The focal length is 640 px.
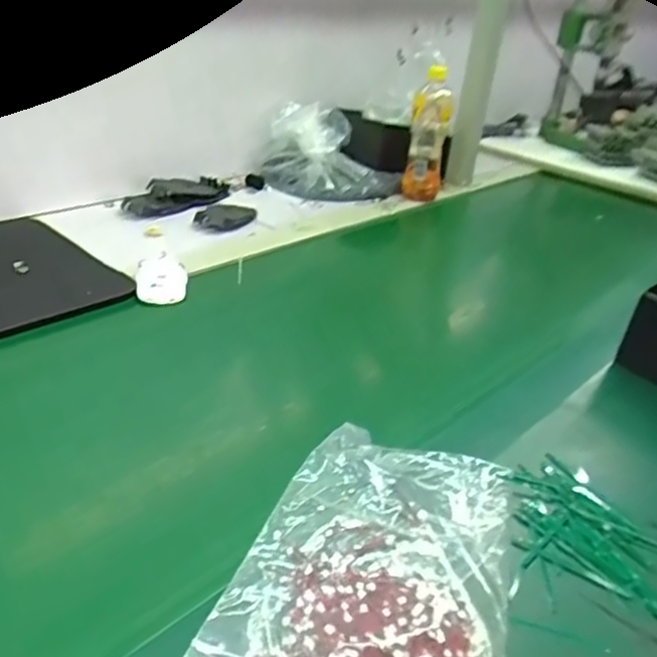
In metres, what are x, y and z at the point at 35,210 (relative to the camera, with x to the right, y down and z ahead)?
(-0.433, -0.174, 0.948)

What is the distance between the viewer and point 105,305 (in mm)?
720

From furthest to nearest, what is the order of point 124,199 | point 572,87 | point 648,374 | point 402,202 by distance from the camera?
point 572,87 → point 402,202 → point 124,199 → point 648,374

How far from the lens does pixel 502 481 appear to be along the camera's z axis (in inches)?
20.09

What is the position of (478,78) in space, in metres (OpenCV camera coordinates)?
(0.261, -0.434, 1.113)

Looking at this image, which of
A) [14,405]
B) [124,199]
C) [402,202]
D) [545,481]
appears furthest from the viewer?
[402,202]

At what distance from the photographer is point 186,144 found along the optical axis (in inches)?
41.61

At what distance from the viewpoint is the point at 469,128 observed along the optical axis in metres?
1.17

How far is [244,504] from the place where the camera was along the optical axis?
0.66 meters

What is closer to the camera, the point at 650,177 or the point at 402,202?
the point at 402,202

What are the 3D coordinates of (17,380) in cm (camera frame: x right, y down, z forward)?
(-32.0, 5.4, 65.7)

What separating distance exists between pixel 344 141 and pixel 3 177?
0.57 m

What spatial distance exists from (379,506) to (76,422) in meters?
0.36

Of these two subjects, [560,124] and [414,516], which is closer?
[414,516]

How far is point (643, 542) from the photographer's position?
0.48 meters

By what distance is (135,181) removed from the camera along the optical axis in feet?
3.30

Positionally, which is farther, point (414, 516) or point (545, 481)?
point (545, 481)

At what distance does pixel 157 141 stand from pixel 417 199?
0.46 metres

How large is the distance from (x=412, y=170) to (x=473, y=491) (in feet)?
2.46

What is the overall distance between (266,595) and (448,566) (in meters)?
0.13

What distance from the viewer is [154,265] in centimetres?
78.7

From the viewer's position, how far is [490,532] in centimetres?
46.3

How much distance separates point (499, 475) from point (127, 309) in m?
0.44
